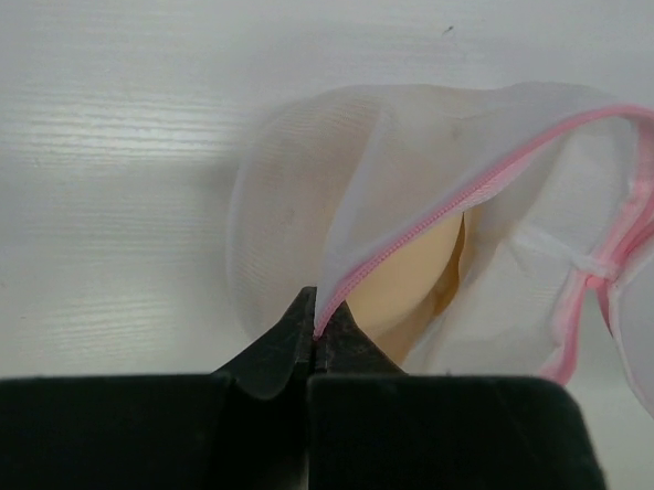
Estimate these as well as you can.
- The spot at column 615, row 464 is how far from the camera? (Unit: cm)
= 34.3
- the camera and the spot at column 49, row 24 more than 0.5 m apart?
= no
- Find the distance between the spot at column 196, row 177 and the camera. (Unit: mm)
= 239
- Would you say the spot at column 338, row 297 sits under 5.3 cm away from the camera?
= no
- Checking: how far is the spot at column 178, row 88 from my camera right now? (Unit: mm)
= 230
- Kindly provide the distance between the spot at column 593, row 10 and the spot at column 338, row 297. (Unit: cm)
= 28.3
